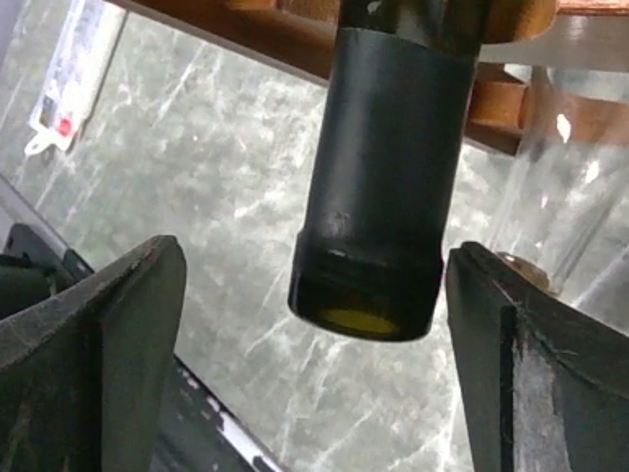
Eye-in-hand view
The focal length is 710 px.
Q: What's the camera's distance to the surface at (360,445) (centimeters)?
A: 31.7 centimeters.
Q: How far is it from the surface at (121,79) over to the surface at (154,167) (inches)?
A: 3.6 inches.
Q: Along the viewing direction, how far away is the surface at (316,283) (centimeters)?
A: 13.7 centimeters.
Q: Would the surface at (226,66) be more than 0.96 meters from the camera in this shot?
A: Nope.
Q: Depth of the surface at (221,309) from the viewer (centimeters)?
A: 39.8 centimeters.
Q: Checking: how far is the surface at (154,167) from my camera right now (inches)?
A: 18.4 inches.
